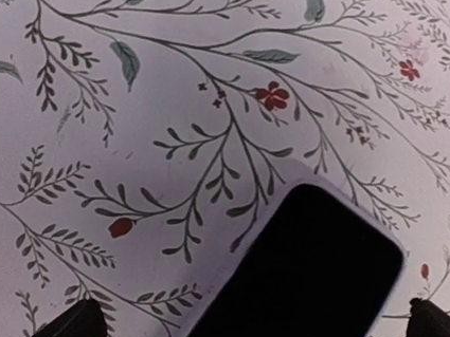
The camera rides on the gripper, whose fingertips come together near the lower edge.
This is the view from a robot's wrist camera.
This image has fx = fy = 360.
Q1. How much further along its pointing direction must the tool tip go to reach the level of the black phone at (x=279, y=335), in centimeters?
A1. 2.7cm

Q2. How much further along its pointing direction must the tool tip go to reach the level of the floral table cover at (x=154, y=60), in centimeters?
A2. 10.5cm

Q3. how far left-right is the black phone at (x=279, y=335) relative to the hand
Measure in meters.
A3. right: 0.010m

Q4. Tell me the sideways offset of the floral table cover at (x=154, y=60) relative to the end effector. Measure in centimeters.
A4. left: 4.9cm

